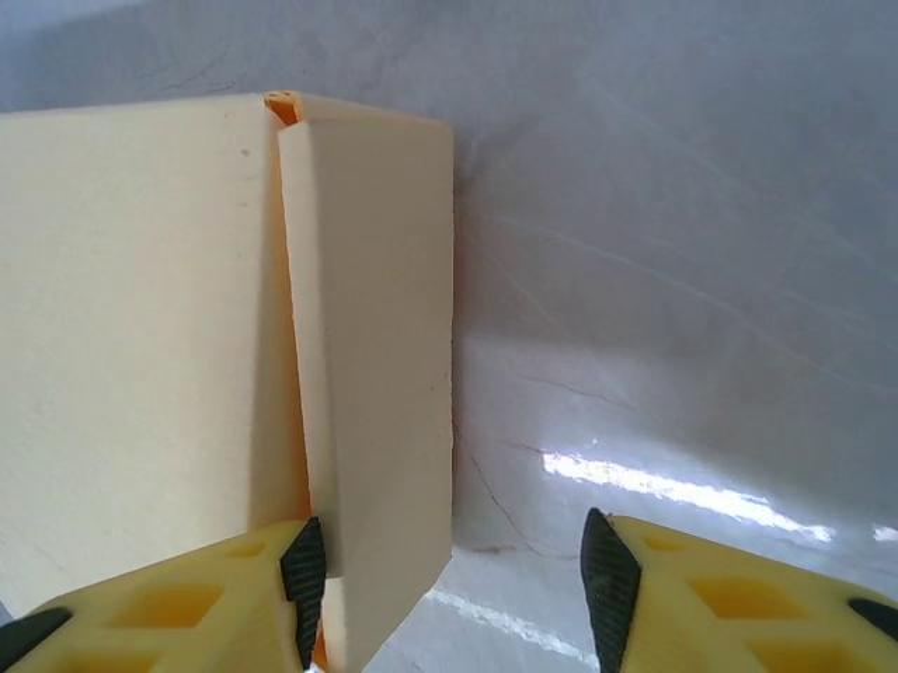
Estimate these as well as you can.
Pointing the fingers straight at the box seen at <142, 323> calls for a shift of 5.4 centimeters to the left and 3.2 centimeters up.
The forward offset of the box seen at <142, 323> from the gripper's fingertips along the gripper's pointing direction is 2.0 centimeters.
